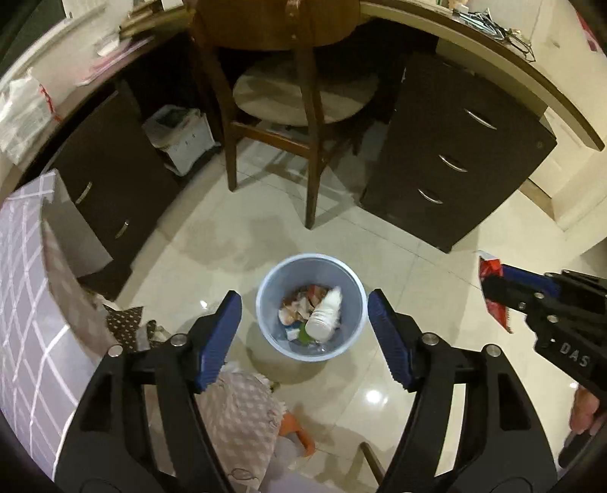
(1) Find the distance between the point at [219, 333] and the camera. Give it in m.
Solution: It's about 0.083 metres away.
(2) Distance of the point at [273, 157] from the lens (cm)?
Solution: Roughly 103.0 centimetres from the viewpoint.
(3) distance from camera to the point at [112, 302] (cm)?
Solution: I'd estimate 71.1 centimetres.
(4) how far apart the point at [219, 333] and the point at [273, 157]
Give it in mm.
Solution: Best guess: 1030 millimetres.
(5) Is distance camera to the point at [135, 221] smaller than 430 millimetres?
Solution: no
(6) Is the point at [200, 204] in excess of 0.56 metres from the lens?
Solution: yes
